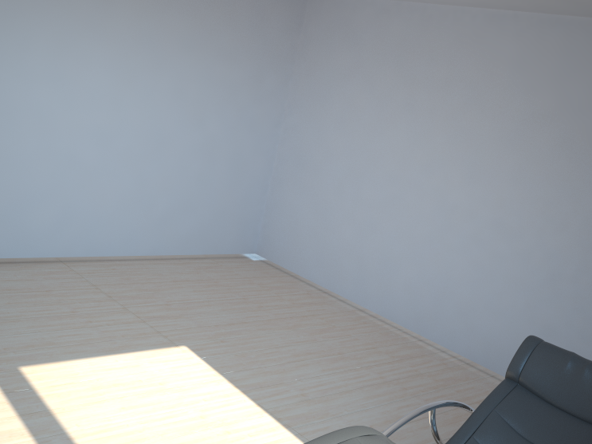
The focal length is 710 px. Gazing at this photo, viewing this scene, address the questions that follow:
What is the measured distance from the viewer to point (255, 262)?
7.78 meters

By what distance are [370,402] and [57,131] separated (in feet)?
11.3

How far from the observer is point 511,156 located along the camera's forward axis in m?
5.75

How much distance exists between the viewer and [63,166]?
614 cm

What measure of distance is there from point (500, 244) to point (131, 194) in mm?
3388

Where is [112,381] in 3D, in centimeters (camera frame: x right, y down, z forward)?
(-112, 97, 434)

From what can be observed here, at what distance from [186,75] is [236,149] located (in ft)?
3.32

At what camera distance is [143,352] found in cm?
485

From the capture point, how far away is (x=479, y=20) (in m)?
5.99

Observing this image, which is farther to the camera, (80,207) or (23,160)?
(80,207)

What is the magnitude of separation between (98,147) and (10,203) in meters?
0.89

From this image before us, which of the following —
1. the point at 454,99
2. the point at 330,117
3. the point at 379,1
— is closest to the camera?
the point at 454,99

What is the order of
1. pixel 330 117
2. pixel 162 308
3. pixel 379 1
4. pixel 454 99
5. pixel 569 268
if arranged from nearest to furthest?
pixel 569 268 → pixel 162 308 → pixel 454 99 → pixel 379 1 → pixel 330 117

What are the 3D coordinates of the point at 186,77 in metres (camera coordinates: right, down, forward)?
(-1.04, -1.37, 6.72)

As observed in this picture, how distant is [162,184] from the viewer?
6.89 metres

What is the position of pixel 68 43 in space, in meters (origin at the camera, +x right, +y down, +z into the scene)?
(-1.88, -1.48, 5.87)

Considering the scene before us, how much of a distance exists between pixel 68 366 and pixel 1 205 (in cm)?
206

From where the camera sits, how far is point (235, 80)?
23.4 feet

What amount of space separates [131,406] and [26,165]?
273 cm

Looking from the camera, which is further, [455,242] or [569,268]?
[455,242]

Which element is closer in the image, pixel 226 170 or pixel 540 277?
pixel 540 277

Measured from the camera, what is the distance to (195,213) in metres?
7.26

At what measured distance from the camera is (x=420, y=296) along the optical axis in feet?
20.9
